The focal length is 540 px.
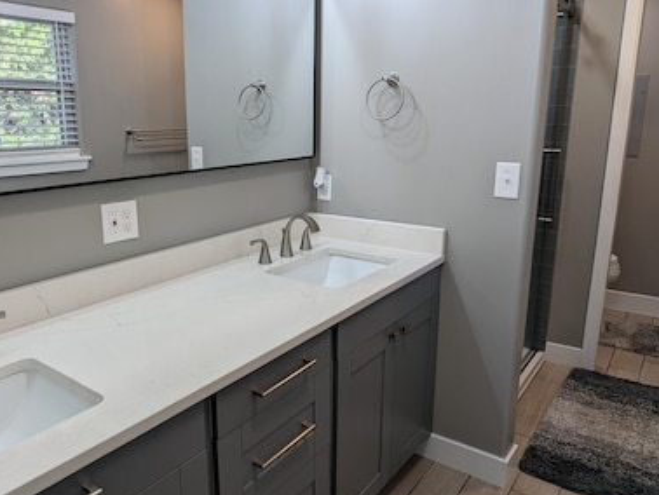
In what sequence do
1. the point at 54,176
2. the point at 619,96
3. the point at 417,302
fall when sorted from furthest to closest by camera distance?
the point at 619,96, the point at 417,302, the point at 54,176

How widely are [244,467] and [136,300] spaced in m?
0.58

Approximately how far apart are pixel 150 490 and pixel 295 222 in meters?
1.41

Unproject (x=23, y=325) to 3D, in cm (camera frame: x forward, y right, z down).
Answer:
(132, -80, 20)

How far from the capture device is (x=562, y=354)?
3257 mm

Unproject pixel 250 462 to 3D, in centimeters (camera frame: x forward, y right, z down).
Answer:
(126, -19, 51)

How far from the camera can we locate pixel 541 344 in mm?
3235

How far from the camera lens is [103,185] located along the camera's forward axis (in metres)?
1.49

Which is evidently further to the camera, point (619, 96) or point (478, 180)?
point (619, 96)

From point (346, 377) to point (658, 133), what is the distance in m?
3.26

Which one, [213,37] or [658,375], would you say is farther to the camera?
[658,375]

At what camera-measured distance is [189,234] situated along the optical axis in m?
1.82

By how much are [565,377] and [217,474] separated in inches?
97.0

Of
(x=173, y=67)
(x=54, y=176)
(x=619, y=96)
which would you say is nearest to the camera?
(x=54, y=176)

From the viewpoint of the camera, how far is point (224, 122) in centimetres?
187

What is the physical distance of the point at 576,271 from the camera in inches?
123

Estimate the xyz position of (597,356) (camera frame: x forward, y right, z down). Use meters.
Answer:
(3.31, 1.53, 0.63)

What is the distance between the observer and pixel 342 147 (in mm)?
2262

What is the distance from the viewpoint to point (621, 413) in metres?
2.74

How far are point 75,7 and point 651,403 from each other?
3.05 m

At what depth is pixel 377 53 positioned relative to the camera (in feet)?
6.86

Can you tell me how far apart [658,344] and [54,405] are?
11.7 feet

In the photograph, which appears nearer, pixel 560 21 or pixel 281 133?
pixel 281 133
